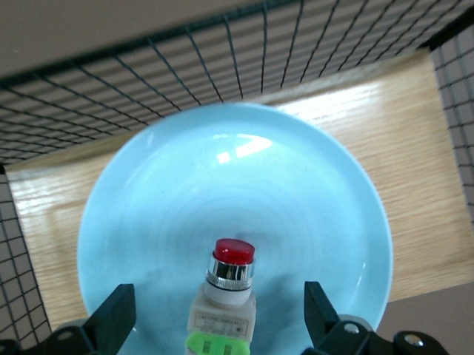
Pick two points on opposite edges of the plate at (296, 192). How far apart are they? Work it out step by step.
True span ≈ 18.8 cm
Edge pixels: (80, 229), (389, 229)
Apparent span = 389 − 80 = 309 px
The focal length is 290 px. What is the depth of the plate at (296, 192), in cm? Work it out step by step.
Distance from the camera = focal length × true span / apparent span = 290 × 18.8 / 309 = 17.6 cm
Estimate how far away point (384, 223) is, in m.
0.179
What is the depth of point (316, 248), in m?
0.190
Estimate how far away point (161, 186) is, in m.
0.185
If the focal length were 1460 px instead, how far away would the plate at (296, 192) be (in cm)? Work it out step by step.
Distance from the camera = focal length × true span / apparent span = 1460 × 18.8 / 309 = 88.8 cm
